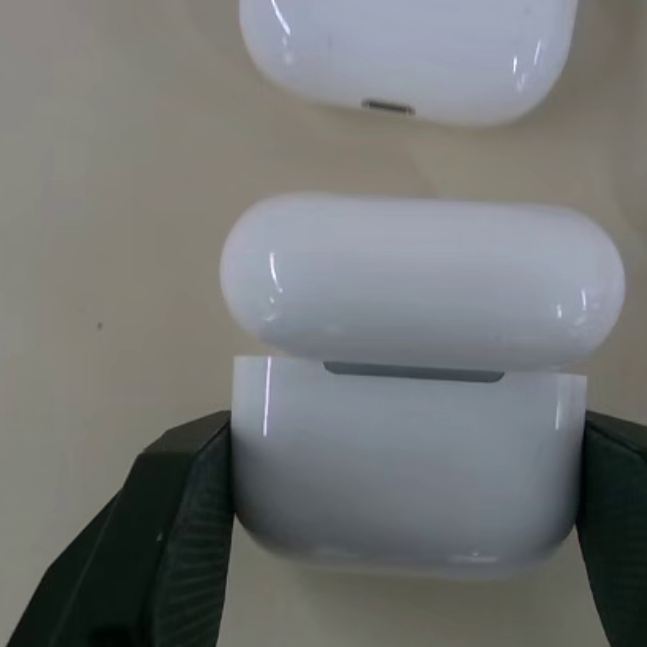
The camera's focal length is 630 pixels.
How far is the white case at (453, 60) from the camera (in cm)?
10.1
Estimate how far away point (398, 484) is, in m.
0.08
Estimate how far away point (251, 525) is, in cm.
8.8
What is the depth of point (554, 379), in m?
0.08
